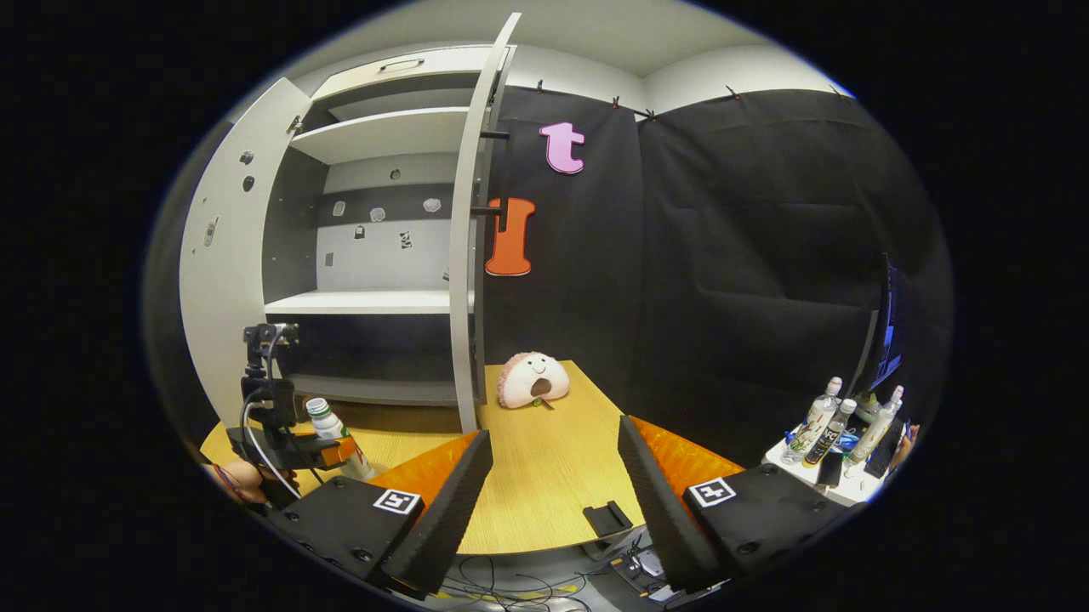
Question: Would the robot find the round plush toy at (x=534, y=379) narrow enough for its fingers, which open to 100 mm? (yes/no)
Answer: no

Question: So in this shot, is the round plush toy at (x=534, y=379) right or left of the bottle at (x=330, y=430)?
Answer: right

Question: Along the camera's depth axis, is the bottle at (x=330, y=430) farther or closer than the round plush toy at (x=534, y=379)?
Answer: closer

